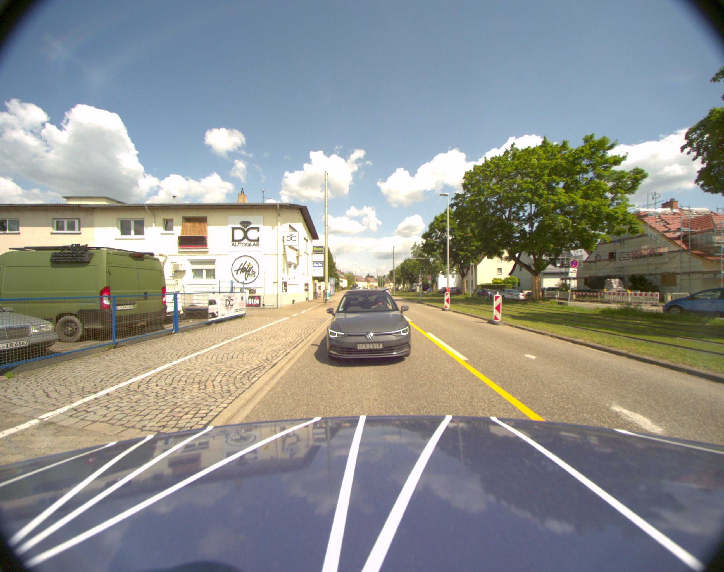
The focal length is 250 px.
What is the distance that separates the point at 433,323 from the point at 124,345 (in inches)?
406

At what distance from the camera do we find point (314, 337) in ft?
27.9

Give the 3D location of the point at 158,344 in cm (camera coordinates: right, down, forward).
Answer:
(-585, 159, 726)

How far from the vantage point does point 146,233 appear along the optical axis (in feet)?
58.7

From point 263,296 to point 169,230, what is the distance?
821 centimetres

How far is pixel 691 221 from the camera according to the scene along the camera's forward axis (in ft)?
83.2

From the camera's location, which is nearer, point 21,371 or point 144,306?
point 21,371

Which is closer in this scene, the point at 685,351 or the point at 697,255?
the point at 685,351

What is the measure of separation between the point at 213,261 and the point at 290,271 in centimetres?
545

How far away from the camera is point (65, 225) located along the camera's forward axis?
65.3 ft

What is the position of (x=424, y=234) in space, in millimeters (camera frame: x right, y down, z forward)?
(9954, -8892, 41767)

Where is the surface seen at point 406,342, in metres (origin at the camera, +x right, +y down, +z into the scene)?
(0.84, 1.03, 4.93)

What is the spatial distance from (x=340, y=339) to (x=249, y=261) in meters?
15.4

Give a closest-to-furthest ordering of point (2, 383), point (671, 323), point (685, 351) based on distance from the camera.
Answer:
point (2, 383)
point (685, 351)
point (671, 323)

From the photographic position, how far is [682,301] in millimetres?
12307

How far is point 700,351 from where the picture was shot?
257 inches

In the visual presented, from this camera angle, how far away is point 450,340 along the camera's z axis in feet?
24.9

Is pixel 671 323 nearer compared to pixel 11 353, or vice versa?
pixel 11 353

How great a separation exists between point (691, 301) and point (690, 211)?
89.1ft

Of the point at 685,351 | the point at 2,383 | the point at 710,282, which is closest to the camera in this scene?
the point at 2,383

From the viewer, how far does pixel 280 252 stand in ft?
58.7

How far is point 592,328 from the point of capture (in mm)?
9851

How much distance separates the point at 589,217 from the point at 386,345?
22055 millimetres
